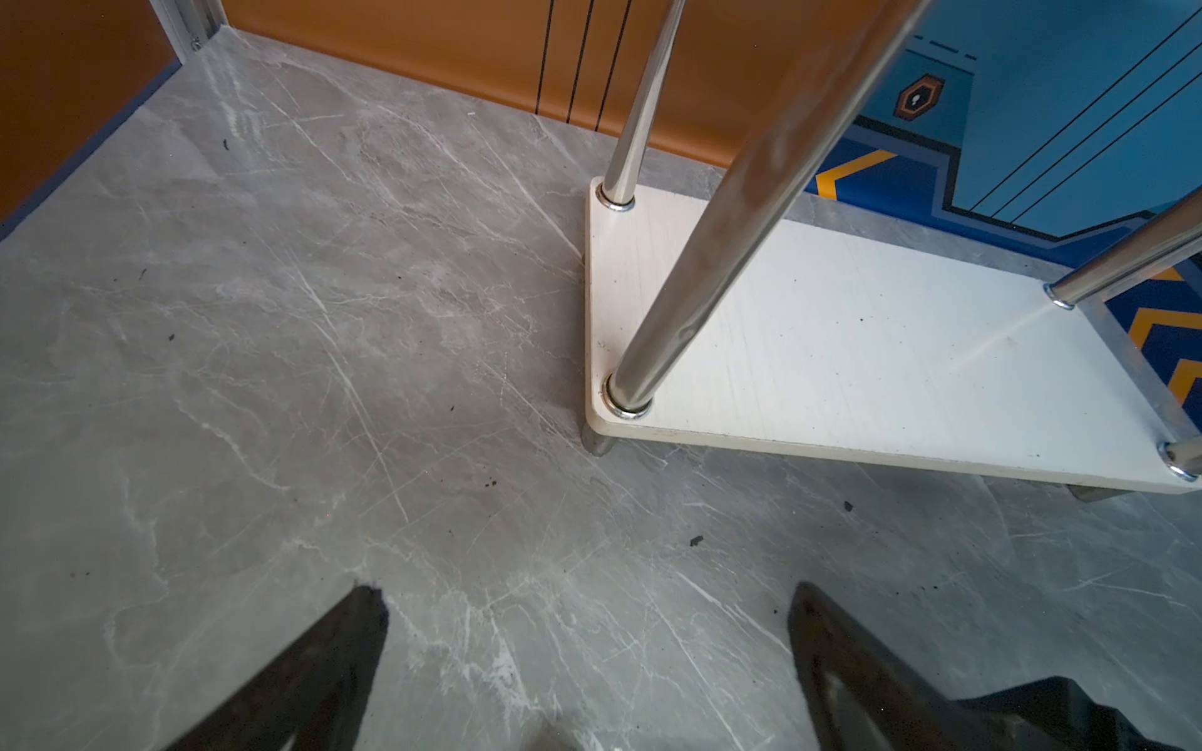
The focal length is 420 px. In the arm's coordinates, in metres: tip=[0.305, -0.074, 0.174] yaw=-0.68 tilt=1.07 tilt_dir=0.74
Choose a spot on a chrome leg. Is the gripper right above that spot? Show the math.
Chrome leg: pixel (841, 66)
Going straight down, the gripper lands at: (503, 642)
Offset right in the image ≈ 0.040 m
Offset up in the image ≈ 0.094 m
Image right, in the arm's axes = (cos(yaw), sin(yaw)) = (cos(-0.68), sin(-0.68)) = (0.778, -0.629)
Image up, in the arm's axes = (-sin(yaw), cos(yaw)) = (0.629, 0.778)
Move = offset right × image right + offset up × image up = 0.040 × (0.778, -0.629) + 0.094 × (0.629, 0.778) = (0.090, 0.048) m
Target = tip + move = (0.305, -0.074) + (0.090, 0.048) = (0.395, -0.026) m
Length of the move = √(0.090² + 0.048²) = 0.102 m
Lined up (within 0.02 m)? 0.102 ≥ 0.02, so no
